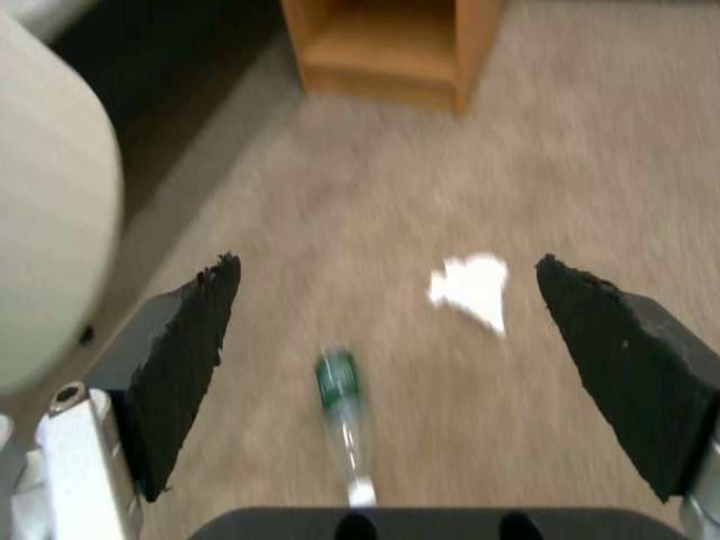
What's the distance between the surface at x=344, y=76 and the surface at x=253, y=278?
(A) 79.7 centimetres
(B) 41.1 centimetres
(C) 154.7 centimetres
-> (B) 41.1 centimetres
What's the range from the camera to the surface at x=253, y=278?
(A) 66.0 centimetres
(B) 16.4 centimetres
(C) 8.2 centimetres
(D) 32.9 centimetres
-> (A) 66.0 centimetres
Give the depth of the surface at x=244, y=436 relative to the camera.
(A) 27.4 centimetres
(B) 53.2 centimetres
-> (B) 53.2 centimetres
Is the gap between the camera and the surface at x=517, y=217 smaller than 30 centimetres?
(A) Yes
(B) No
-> (B) No
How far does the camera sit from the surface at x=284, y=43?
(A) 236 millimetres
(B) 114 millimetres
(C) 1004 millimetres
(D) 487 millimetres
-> (C) 1004 millimetres
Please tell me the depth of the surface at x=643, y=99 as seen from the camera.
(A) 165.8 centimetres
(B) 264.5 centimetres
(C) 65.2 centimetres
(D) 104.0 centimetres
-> (C) 65.2 centimetres
